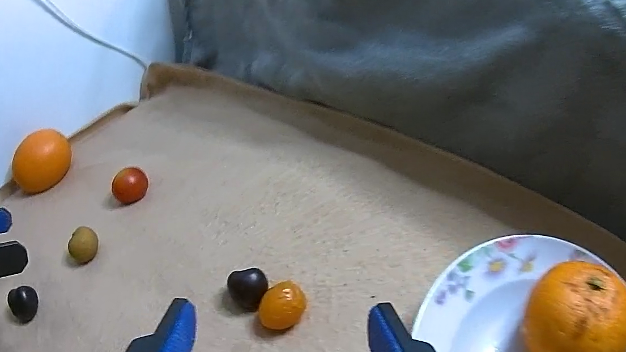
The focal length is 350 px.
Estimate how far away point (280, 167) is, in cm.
29.0
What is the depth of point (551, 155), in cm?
18.5
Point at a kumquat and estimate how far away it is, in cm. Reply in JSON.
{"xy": [281, 308], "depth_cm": 18.7}
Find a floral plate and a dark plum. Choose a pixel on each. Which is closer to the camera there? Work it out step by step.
Floral plate: at (473, 269), depth ≈ 17.5 cm
Dark plum: at (246, 288), depth ≈ 20.0 cm
Compare the depths: 17.5 < 20.0
Closer: floral plate
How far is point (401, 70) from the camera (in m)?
0.227
